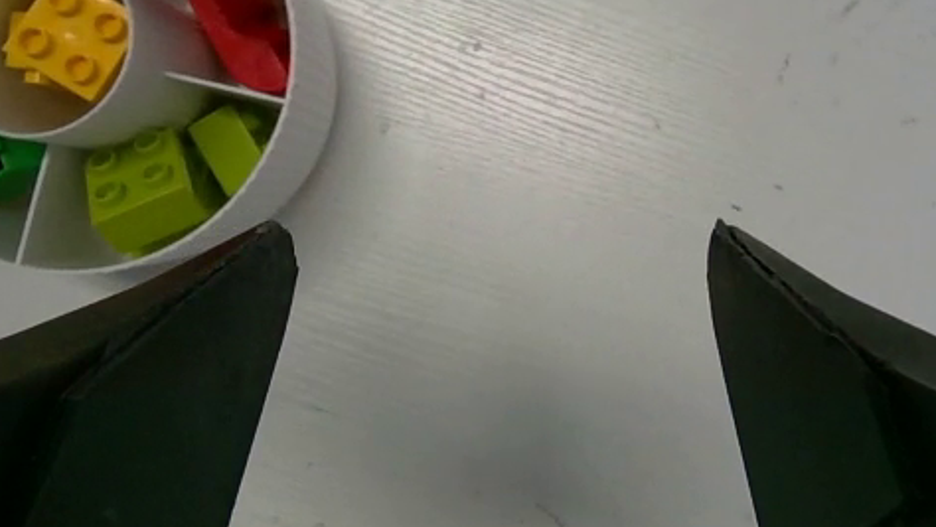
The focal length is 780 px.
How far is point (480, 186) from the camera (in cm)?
35.3
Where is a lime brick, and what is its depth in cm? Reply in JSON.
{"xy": [151, 194], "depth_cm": 25.4}
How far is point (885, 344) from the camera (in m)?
0.090
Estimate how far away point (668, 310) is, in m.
0.351
